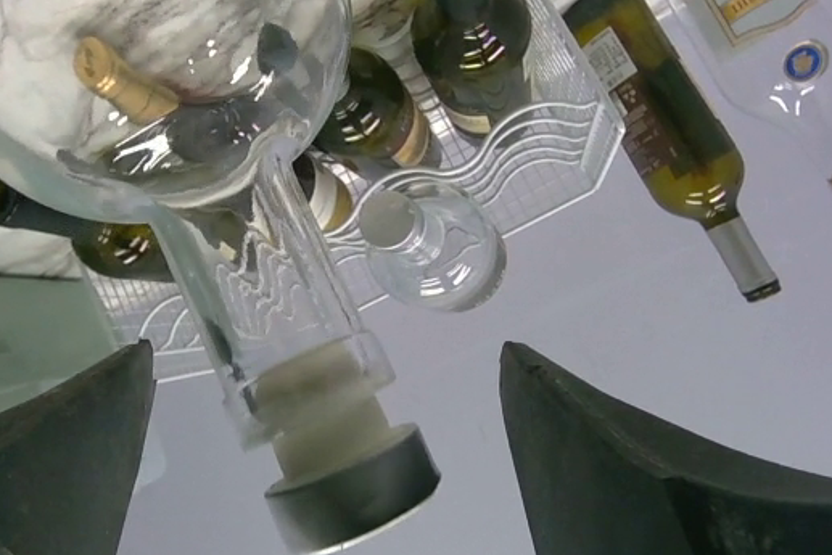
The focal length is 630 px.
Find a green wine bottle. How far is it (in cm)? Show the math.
Pixel: (470, 21)
Opposite edges: (412, 20), (530, 20)
Apparent span = 530 - 412 = 118 px
Actual span ≈ 7.0 cm
Depth = focal length × actual span / apparent span = 630 × 7.0 / 118 = 37.4 cm
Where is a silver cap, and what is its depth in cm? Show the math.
Pixel: (327, 512)
Opposite edges: (278, 530), (432, 460)
Apparent span = √((432 - 278)² + (530 - 460)²) = 169 px
Actual span ≈ 3.1 cm
Depth = focal length × actual span / apparent span = 630 × 3.1 / 169 = 11.6 cm
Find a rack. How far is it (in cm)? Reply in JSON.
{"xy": [546, 158], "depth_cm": 54.0}
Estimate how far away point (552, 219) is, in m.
0.721
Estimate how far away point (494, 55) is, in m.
0.382
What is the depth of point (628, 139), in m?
0.537
